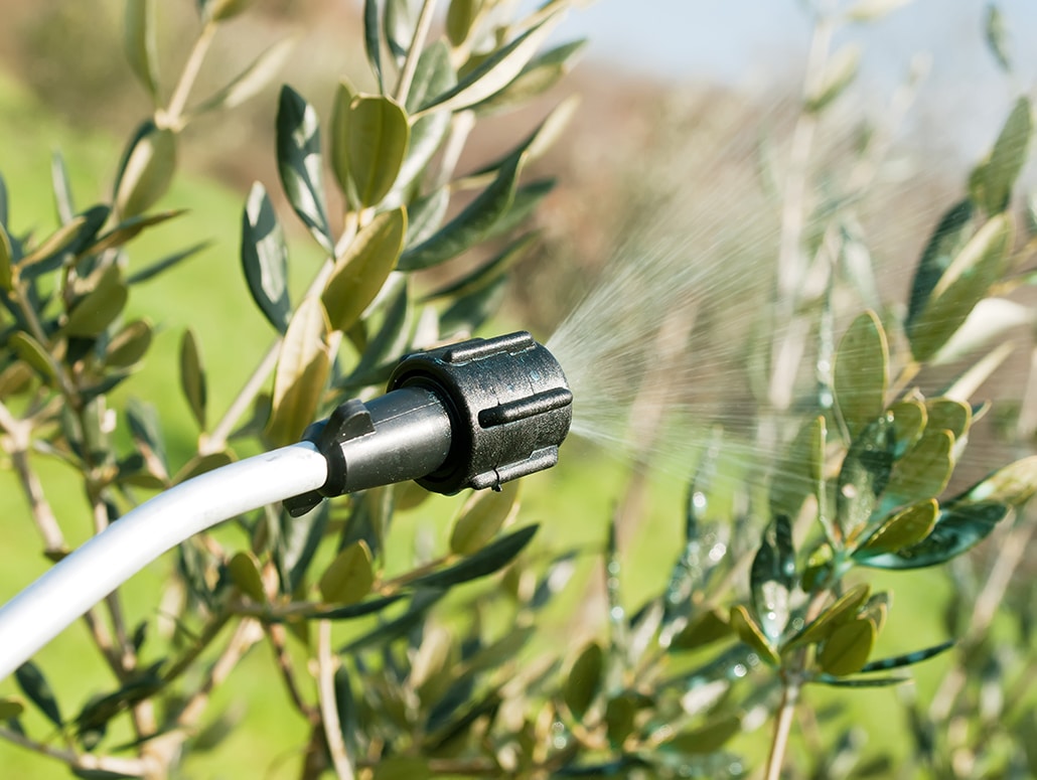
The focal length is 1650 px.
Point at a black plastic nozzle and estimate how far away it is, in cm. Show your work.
Pixel: (448, 422)
Edge pixels: (284, 503), (566, 382)
Apparent span = √((566 - 284)² + (503 - 382)²) = 307 px
True span ≈ 6.3 cm
Distance = focal length · true span / apparent span = 1650 · 6.3 / 307 = 33.9 cm
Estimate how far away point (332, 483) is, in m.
0.326
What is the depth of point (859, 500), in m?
0.389
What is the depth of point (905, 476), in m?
0.386
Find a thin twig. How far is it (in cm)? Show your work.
Pixel: (187, 79)
Edge pixels: (168, 127), (211, 22)
Apparent span = √((211 - 168)² + (127 - 22)²) = 113 px
True span ≈ 3.2 cm
Distance = focal length · true span / apparent span = 1650 · 3.2 / 113 = 46.7 cm
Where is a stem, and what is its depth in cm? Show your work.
Pixel: (256, 378)
Edge pixels: (206, 453), (333, 261)
Apparent span = √((333 - 206)² + (453 - 261)²) = 230 px
True span ≈ 6.2 cm
Distance = focal length · true span / apparent span = 1650 · 6.2 / 230 = 44.5 cm
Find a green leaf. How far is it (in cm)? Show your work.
Pixel: (302, 164)
Edge pixels: (285, 86), (329, 253)
Apparent span = √((329 - 285)² + (253 - 86)²) = 173 px
True span ≈ 4.3 cm
Distance = focal length · true span / apparent span = 1650 · 4.3 / 173 = 41.0 cm
